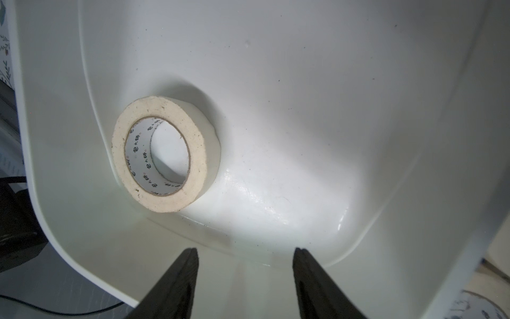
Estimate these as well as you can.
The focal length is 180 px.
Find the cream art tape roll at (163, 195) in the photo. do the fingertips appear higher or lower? lower
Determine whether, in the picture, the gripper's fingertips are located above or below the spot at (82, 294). above
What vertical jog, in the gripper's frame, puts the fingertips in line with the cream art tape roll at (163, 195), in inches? 1.1 down
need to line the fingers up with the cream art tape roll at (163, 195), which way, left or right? left
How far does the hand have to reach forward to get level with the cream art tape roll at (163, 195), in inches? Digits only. 3.3
